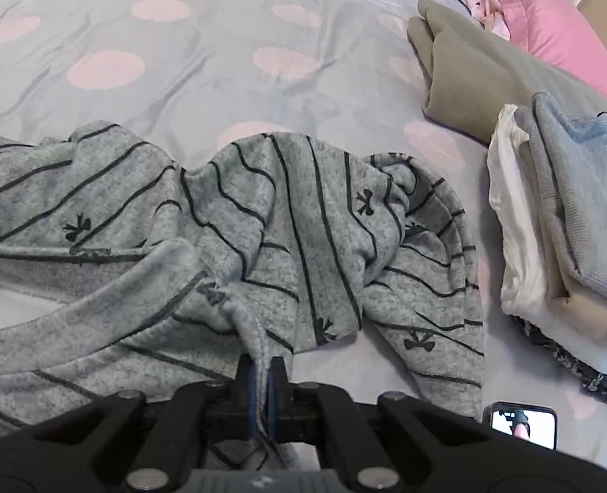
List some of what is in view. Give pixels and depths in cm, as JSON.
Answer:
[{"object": "phone", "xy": [525, 425], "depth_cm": 23.1}, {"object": "neckline", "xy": [62, 324], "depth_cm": 14.1}, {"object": "pink pillow", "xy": [548, 21], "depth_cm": 51.7}]

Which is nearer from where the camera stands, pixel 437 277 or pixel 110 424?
pixel 110 424

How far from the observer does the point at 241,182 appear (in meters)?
0.250

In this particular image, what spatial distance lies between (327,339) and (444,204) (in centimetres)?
13.8

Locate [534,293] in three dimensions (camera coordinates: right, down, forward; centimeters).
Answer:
(16.6, 3.1, 24.0)

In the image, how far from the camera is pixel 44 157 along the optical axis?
7.63 inches

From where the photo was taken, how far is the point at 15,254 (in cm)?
14.9

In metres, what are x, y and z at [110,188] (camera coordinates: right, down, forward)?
(-0.116, -0.036, 0.212)

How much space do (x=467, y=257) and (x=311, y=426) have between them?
21.6cm

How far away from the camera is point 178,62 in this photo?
0.334m

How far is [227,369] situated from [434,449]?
101 millimetres

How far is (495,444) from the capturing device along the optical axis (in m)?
0.067

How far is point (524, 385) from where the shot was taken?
0.261 meters

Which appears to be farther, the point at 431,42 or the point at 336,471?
the point at 431,42

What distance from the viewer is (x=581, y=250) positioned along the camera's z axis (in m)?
0.205

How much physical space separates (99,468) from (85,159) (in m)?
0.203

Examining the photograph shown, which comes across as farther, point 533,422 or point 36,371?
point 533,422

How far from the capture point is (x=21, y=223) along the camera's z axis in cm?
18.4
